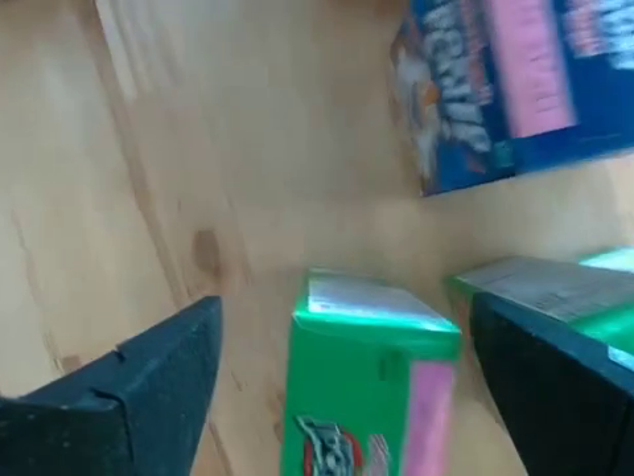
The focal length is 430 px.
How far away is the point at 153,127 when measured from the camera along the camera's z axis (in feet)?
0.876

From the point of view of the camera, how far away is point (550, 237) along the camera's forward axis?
0.742 feet

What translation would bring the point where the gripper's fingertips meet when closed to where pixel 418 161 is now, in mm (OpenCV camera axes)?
(37, -54, 87)

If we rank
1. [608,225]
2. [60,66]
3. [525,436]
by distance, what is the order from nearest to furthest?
[525,436], [608,225], [60,66]

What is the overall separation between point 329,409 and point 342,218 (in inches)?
5.21

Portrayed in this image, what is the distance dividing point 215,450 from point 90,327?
0.112 meters

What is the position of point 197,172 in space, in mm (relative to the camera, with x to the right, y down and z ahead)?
(-75, -41, 268)

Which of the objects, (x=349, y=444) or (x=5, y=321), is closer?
(x=349, y=444)

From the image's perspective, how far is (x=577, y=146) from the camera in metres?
0.105

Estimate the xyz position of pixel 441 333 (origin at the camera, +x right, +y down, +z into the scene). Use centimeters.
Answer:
(3.1, 2.4, 10.6)

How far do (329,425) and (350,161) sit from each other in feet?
0.487

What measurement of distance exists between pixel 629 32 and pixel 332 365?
0.347 ft

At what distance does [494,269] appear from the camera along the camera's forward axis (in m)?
0.211

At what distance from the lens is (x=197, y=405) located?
8.6 cm

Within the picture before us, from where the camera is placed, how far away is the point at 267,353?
10.69 inches

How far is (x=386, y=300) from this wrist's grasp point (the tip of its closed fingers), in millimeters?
40

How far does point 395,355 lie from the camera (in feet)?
0.344

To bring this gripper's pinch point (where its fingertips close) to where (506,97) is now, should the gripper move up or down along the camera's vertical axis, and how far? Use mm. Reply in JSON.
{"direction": "up", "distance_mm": 53}

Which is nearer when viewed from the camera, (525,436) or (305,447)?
(525,436)

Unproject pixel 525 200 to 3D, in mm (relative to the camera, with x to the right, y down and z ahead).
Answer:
(109, -20, 226)

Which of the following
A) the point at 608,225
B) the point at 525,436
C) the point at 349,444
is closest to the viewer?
the point at 525,436

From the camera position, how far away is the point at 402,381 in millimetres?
105

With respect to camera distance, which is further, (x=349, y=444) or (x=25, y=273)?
(x=25, y=273)

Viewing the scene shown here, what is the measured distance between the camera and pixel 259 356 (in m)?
0.271

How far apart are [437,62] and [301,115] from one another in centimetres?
9.4

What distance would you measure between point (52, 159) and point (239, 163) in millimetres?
134

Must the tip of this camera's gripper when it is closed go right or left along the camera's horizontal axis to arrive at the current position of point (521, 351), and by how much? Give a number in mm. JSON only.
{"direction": "right", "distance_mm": 31}
